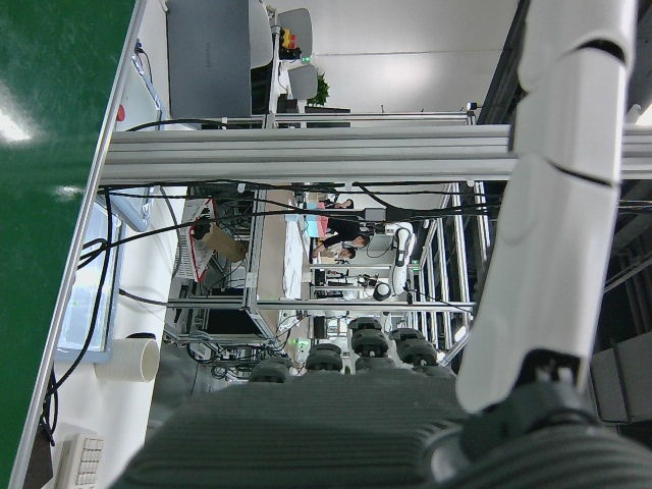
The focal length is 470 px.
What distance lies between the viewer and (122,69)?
0.454 meters

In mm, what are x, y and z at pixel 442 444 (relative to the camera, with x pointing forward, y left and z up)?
(82, -20, -34)

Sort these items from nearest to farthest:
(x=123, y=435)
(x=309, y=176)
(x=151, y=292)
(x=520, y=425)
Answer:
(x=520, y=425), (x=309, y=176), (x=123, y=435), (x=151, y=292)

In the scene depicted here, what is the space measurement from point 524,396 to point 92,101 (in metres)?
0.425

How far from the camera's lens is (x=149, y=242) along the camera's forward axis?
112.7 centimetres

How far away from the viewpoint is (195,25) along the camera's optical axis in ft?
3.950

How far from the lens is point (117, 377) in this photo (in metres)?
0.897

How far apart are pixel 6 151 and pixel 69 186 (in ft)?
0.234

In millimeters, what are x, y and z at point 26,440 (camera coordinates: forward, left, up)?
(314, 201, -129)

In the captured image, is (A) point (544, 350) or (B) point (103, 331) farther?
(B) point (103, 331)

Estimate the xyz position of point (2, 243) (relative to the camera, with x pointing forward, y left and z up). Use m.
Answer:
(0.291, 0.201, 0.002)

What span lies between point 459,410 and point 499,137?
1.670 feet

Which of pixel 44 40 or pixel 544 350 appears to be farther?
pixel 44 40

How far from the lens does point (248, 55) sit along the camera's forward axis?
1199 millimetres

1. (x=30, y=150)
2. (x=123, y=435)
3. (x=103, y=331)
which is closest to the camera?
(x=30, y=150)

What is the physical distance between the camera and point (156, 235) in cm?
116.0

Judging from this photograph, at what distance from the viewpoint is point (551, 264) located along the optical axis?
0.249ft

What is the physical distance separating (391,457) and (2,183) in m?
0.310

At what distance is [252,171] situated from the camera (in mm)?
554

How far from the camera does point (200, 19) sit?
1.199m

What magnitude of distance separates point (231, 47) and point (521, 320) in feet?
4.167

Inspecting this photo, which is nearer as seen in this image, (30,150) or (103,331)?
(30,150)

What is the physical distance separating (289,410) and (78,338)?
80.3 centimetres
